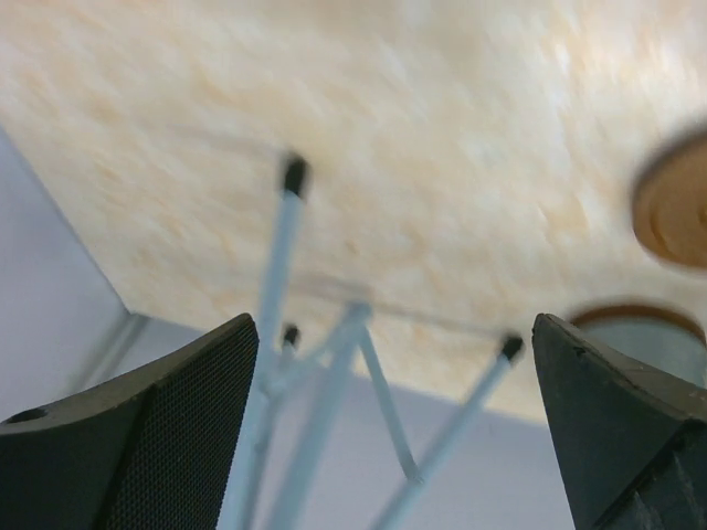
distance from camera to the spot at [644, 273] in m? 0.317 m
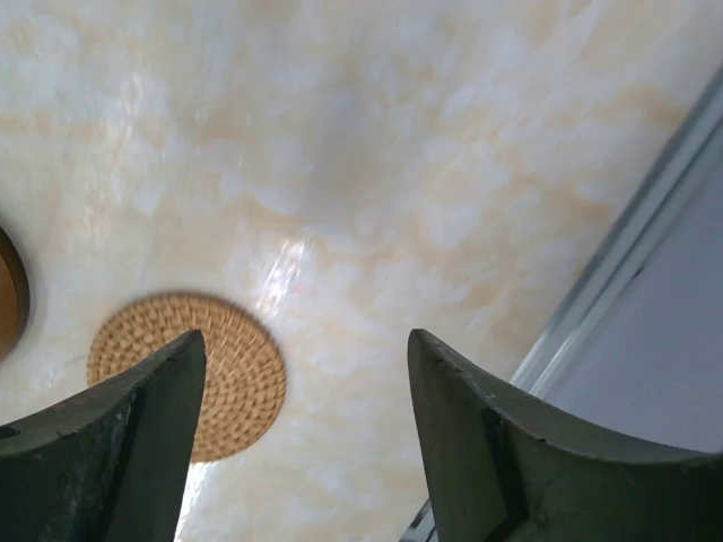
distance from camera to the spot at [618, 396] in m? 0.278 m
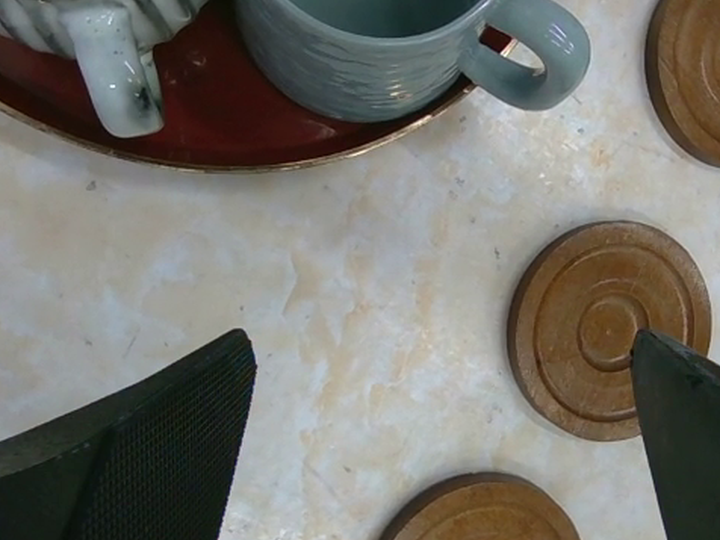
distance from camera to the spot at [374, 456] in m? 0.306 m
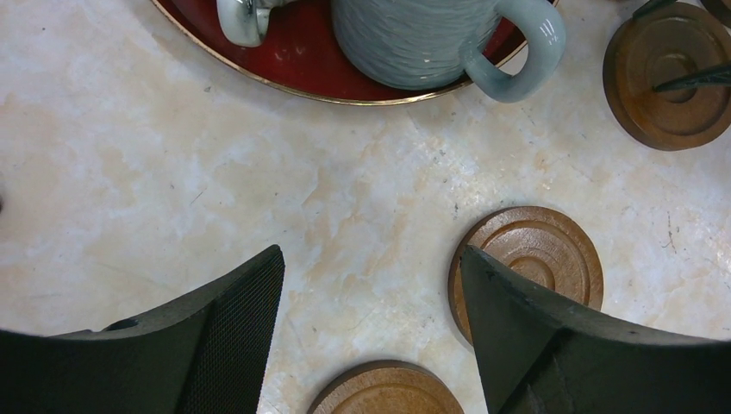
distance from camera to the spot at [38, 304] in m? 0.211 m
